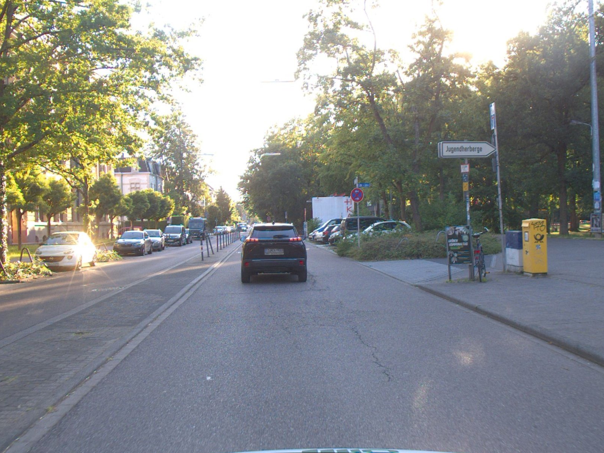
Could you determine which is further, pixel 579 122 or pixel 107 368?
pixel 579 122

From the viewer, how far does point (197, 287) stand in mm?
15218

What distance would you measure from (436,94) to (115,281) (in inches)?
623

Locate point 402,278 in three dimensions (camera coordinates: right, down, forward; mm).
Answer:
(2760, 1366, 16580)

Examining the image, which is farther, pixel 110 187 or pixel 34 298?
pixel 110 187

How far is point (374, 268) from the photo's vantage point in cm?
2065

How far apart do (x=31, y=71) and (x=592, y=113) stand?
79.5 ft

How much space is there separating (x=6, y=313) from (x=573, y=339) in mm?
10012

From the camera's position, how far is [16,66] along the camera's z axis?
18104 mm

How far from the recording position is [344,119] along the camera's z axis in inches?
1420

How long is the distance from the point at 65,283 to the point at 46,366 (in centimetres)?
1245

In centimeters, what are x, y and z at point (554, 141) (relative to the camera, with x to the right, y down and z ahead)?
(1310, -418, 3122)

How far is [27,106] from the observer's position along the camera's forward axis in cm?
1962

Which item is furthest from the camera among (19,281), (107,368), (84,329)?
(19,281)

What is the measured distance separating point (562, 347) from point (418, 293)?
5.70m

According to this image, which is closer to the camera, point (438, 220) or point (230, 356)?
point (230, 356)

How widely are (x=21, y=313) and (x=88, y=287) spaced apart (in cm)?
496

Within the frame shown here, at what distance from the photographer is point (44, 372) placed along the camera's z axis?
21.3 ft

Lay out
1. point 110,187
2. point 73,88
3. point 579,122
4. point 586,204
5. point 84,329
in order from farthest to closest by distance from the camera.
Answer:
1. point 110,187
2. point 586,204
3. point 579,122
4. point 73,88
5. point 84,329

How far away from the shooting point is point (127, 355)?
738cm

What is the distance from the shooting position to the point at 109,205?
5440cm

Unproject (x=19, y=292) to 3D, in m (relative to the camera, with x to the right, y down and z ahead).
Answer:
(-7.48, 1.67, 16.33)

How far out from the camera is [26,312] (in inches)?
463
